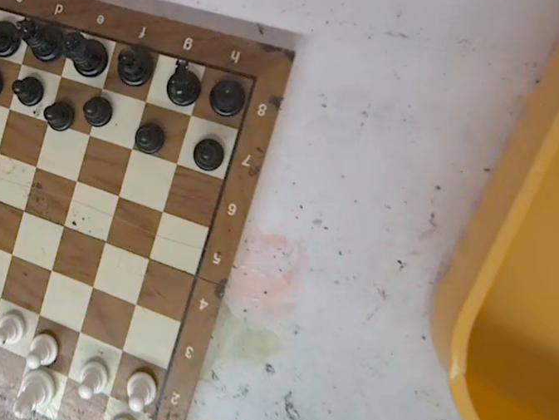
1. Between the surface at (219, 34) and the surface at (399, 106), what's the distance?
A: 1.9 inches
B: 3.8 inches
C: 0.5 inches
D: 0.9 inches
B
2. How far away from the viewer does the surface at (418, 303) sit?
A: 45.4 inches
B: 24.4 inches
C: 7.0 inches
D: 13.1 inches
D
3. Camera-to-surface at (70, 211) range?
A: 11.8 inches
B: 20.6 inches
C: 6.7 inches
A
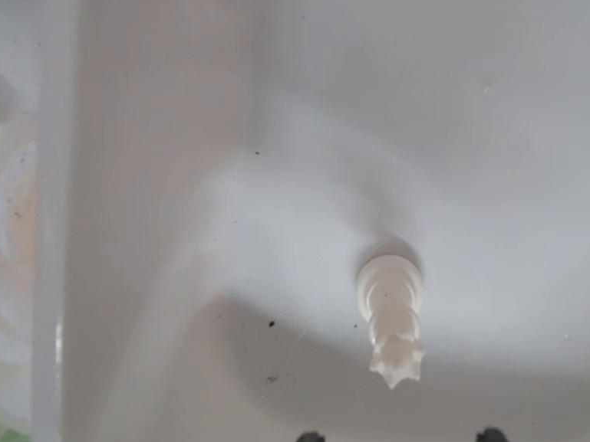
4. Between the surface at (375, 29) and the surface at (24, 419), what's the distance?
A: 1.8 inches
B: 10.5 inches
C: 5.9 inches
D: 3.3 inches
C
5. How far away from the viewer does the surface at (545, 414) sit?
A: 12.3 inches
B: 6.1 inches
B
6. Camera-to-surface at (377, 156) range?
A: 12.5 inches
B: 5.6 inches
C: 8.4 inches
B
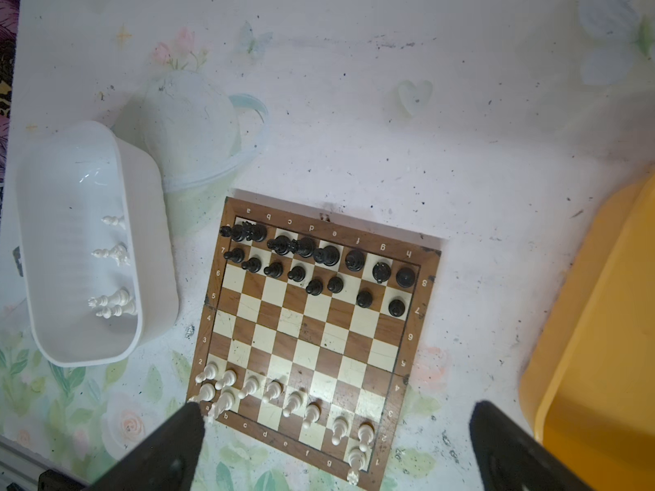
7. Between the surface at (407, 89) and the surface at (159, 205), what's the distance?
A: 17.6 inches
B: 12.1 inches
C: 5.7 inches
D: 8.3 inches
B
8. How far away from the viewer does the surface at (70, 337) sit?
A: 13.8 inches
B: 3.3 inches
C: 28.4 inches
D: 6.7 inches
A
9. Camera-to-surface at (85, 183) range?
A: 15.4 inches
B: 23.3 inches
A
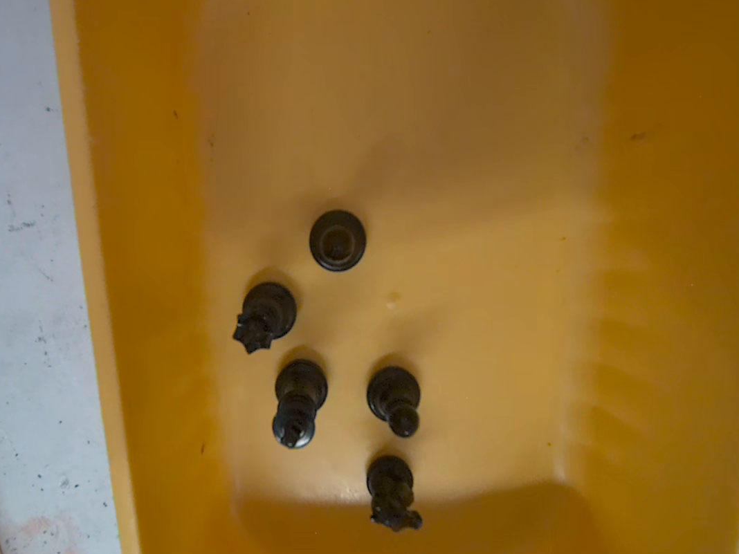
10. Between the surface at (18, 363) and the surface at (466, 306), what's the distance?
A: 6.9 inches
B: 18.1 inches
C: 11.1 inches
A
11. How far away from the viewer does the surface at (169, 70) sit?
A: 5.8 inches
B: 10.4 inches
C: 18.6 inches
A
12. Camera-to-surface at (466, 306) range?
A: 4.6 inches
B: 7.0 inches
B
